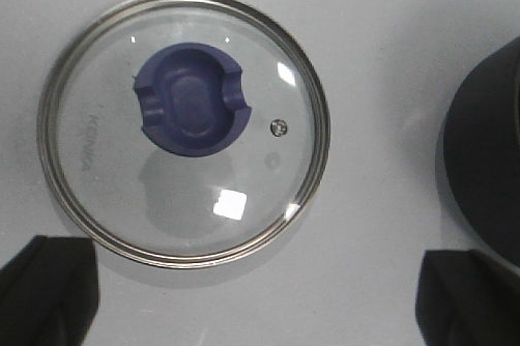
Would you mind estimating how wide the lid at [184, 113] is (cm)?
17.2 centimetres or so.
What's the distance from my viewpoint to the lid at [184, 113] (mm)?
266 millimetres, roughly.
